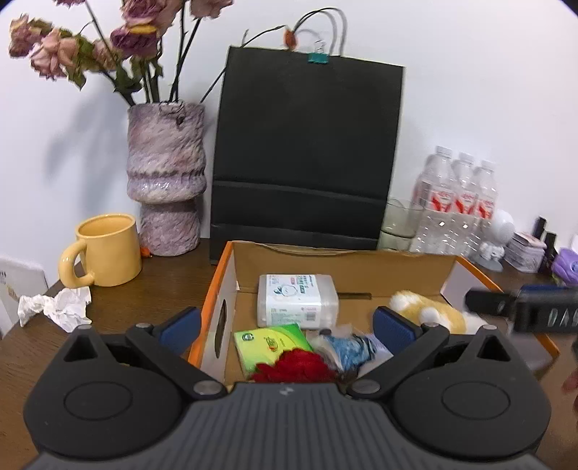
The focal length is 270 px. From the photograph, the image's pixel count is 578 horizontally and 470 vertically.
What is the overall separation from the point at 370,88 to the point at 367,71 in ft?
0.087

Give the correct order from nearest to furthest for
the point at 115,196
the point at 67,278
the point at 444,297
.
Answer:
the point at 67,278
the point at 444,297
the point at 115,196

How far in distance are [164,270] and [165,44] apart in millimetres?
409

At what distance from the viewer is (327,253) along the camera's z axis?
1.070ft

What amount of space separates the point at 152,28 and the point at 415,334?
35.7 centimetres

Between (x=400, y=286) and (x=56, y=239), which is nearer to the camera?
(x=400, y=286)

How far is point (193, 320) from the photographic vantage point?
0.125 metres

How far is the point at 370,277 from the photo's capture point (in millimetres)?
345

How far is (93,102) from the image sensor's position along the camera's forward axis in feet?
1.296

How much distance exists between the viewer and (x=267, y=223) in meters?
0.388

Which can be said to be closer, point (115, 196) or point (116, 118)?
point (116, 118)

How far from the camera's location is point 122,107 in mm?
408

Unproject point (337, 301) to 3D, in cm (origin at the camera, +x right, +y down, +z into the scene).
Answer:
(5.2, 6.1, 27.3)

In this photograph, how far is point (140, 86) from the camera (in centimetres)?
29.6

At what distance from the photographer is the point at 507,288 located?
40.4 centimetres

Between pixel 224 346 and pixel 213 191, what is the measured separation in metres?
0.219

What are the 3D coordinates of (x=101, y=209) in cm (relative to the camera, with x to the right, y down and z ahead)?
(-40.4, -7.1, 48.3)

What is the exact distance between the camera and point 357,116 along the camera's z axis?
0.331m

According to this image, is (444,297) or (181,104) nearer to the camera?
(181,104)

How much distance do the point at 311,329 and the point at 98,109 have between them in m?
0.565

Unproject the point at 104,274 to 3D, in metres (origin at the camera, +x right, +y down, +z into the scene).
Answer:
(-0.244, 0.042, 0.301)

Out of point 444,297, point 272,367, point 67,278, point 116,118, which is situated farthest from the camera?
point 116,118

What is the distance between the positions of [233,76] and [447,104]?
405 millimetres
